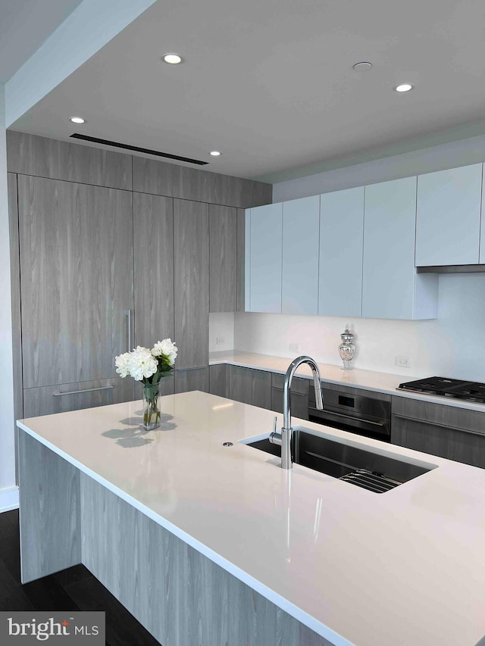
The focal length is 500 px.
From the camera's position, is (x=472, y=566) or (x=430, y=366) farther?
(x=430, y=366)

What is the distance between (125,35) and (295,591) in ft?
6.84

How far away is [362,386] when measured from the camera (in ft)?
11.2

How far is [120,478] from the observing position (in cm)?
167

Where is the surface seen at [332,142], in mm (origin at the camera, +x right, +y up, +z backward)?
(650, 1305, -3590)

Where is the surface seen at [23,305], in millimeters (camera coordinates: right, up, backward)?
(-1501, 120, -3406)

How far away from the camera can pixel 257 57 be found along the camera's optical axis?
2.22m

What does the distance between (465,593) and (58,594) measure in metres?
2.11

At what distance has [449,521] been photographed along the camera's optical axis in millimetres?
1380

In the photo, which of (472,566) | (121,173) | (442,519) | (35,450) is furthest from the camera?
(121,173)

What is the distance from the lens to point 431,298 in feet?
11.5

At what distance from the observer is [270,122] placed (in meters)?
3.11

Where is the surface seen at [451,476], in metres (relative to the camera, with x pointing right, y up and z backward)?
(0.72, -0.53, -1.72)

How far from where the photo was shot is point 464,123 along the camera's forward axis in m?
3.17

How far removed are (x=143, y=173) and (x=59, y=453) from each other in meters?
2.64

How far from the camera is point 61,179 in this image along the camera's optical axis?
3549 millimetres

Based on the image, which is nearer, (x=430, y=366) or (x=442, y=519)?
(x=442, y=519)

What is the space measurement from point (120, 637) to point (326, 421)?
2044 millimetres

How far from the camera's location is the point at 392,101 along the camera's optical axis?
2773 millimetres

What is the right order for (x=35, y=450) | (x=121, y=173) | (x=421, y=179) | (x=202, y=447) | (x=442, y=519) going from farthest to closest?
(x=121, y=173), (x=421, y=179), (x=35, y=450), (x=202, y=447), (x=442, y=519)

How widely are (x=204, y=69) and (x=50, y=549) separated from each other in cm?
254

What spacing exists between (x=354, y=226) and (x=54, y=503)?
2679 mm

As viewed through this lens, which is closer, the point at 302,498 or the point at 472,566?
the point at 472,566
